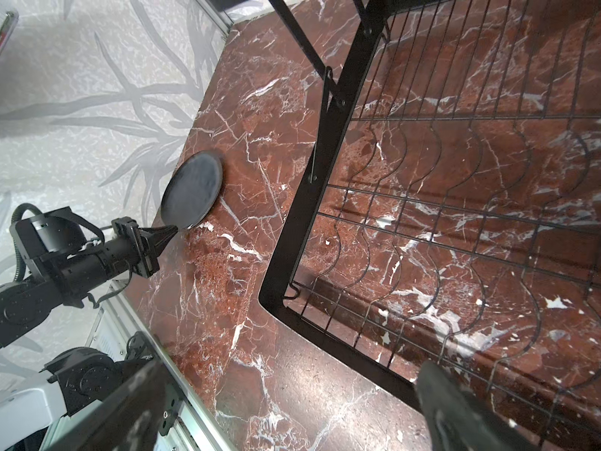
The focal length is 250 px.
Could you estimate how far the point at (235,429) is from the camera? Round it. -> 35 centimeters
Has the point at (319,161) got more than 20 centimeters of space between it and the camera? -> Yes
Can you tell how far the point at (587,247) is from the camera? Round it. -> 22 centimeters
